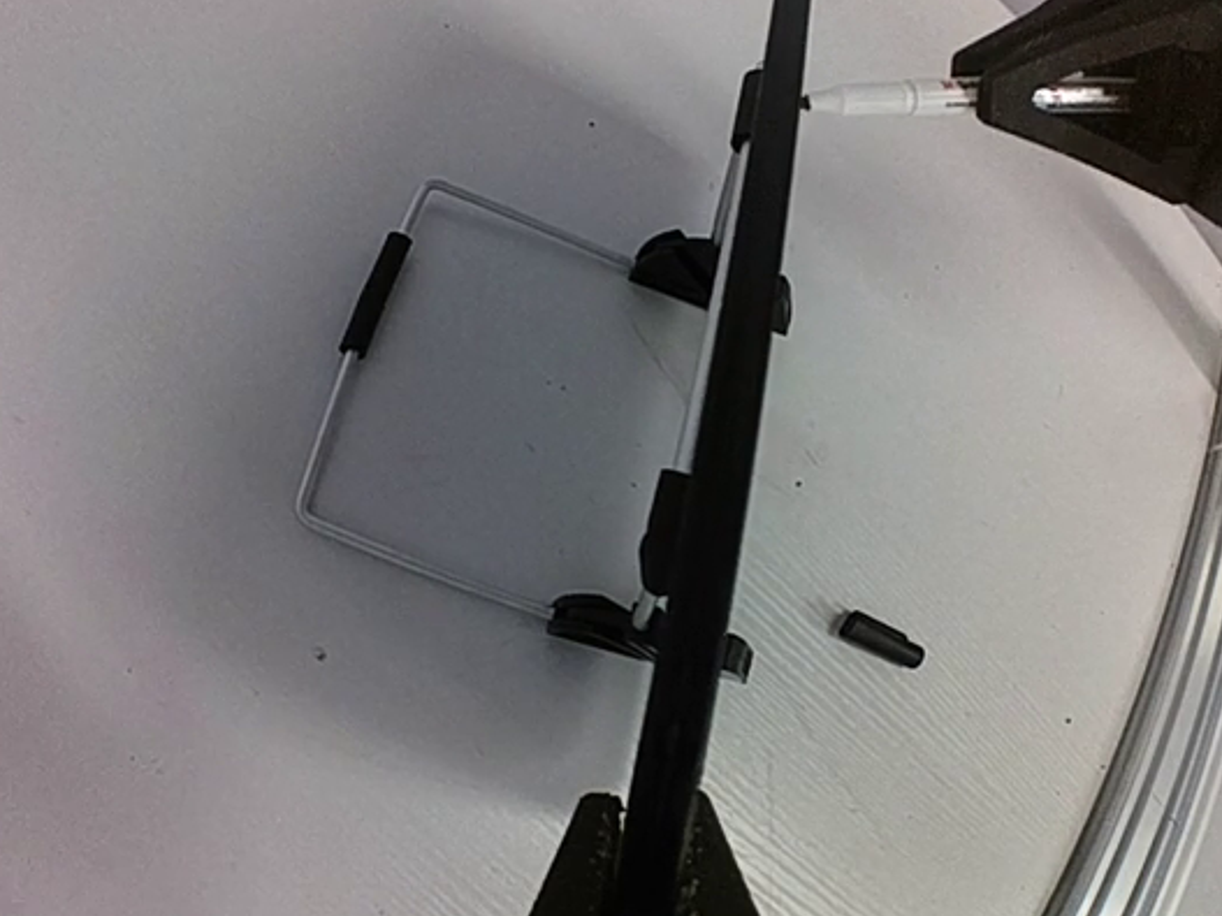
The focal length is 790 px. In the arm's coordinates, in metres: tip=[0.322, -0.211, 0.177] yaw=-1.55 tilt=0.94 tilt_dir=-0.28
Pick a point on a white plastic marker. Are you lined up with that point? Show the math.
White plastic marker: pixel (910, 96)
Spot straight below the gripper: (456, 777)
Error right in the image ≈ 0.072 m
Error up in the image ≈ 0.162 m
Image right, in the arm's axes = (cos(yaw), sin(yaw)) = (cos(-1.55), sin(-1.55)) = (0.021, -1.000)
Image up, in the arm's axes = (-sin(yaw), cos(yaw)) = (1.000, 0.021)
Move = error right * image right + error up * image up = 0.072 * (0.021, -1.000) + 0.162 * (1.000, 0.021) = (0.164, -0.069) m
Target = tip + move = (0.322, -0.211) + (0.164, -0.069) = (0.486, -0.280) m
Distance to move = sqrt(0.164^2 + (-0.069)^2) = 0.178 m
Lined up (within 0.02 m)? 0.178 >= 0.02, so no
